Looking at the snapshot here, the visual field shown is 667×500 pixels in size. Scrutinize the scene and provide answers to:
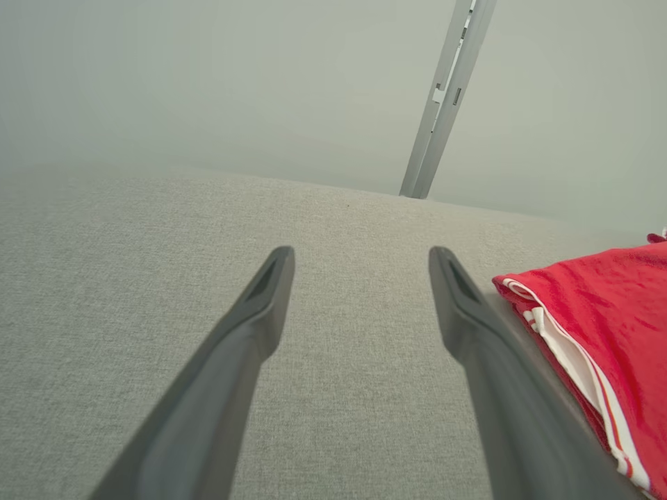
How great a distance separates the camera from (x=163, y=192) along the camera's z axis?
38.1 cm

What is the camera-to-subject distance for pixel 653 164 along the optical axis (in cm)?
80.2

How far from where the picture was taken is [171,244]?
0.302 metres

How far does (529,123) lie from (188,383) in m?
0.877

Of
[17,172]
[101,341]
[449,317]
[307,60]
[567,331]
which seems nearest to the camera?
[449,317]

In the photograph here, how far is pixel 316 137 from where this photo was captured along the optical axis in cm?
72.8

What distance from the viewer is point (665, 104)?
0.719 meters

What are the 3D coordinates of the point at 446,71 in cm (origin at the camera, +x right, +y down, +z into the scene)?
(23.1, -36.6, 66.7)

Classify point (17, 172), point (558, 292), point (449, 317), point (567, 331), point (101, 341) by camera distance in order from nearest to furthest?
point (449, 317), point (101, 341), point (567, 331), point (558, 292), point (17, 172)

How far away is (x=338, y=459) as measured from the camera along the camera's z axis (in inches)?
7.35

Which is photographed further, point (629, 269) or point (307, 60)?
point (307, 60)

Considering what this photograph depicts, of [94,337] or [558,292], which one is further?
[558,292]

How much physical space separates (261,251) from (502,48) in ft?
2.189

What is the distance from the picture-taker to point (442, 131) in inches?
28.99

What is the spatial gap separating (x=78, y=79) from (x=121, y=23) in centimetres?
14.2

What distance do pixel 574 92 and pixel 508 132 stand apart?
6.31 inches

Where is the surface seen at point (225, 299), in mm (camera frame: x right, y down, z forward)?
(-81, 37, 258)

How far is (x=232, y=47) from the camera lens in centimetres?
61.9

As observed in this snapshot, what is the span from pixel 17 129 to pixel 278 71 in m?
0.551

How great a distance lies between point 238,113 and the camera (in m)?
0.689

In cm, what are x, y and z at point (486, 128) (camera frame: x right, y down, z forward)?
(34.6, -27.5, 73.8)

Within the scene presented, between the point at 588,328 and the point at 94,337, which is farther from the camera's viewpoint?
the point at 588,328

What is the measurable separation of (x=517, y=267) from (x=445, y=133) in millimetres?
474
